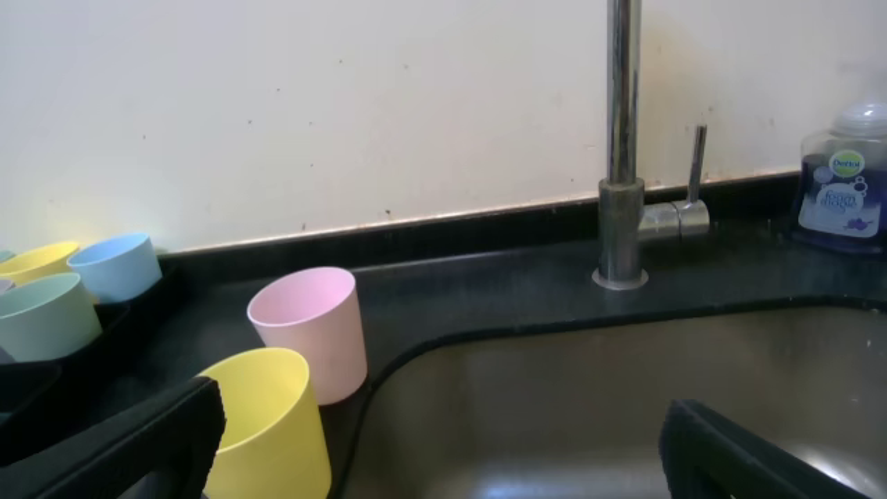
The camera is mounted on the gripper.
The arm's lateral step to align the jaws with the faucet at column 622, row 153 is 137 mm to the right.
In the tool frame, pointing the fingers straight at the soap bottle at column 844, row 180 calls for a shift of 331 mm to the right and 48 mm down.
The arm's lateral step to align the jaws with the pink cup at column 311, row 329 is 90 mm to the left.
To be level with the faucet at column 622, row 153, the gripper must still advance 284 mm.
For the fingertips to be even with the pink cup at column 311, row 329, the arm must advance 171 mm.
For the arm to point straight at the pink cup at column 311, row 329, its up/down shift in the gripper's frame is 111 mm down.
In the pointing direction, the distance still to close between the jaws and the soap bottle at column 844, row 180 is 297 mm.
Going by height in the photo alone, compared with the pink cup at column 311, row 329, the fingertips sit lower.
